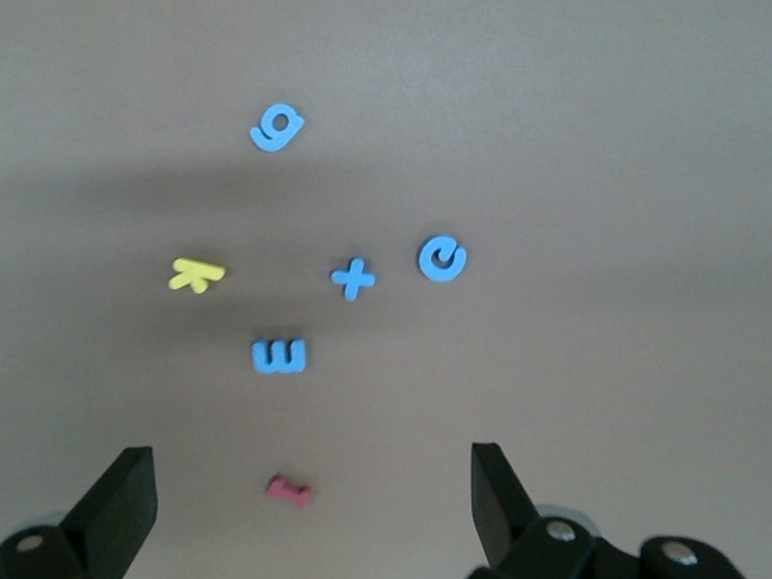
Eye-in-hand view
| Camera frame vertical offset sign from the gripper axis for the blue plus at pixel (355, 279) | Up. |
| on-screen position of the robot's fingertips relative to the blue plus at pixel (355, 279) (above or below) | Below. |
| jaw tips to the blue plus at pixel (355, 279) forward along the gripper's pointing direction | 213 mm. |
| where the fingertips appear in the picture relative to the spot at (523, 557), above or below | Above. |
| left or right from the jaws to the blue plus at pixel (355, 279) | Right. |
